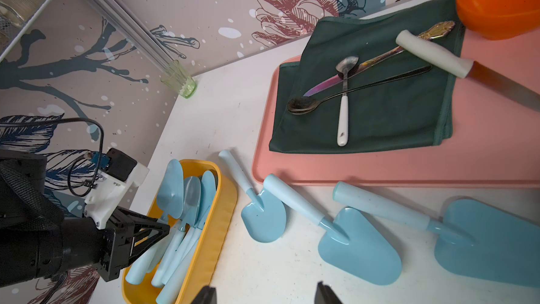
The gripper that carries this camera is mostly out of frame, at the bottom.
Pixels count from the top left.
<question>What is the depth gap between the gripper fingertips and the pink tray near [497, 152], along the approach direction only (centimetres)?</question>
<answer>About 14.8 centimetres, forward only.</answer>
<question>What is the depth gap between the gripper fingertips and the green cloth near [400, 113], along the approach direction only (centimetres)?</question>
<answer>About 22.8 centimetres, forward only.</answer>
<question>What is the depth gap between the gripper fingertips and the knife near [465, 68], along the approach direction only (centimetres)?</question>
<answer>About 22.3 centimetres, forward only.</answer>
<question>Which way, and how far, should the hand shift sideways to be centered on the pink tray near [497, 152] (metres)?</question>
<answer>Best guess: 0.252 metres to the right.</answer>
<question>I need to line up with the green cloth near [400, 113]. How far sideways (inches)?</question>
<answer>Around 7.4 inches to the right.</answer>
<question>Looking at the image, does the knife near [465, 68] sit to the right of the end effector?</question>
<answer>Yes.</answer>
